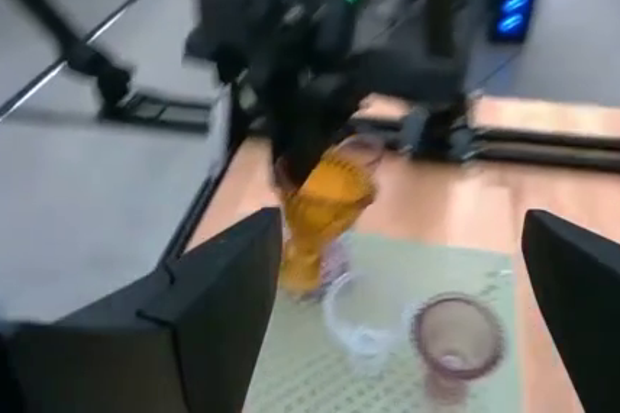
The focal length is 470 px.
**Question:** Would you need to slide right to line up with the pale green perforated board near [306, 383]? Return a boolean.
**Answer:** false

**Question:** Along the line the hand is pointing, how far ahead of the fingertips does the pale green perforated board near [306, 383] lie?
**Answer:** Something like 0.214 m.

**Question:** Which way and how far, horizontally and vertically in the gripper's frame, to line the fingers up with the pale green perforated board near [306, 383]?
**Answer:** It's 0.061 m to the left and 0.274 m down.

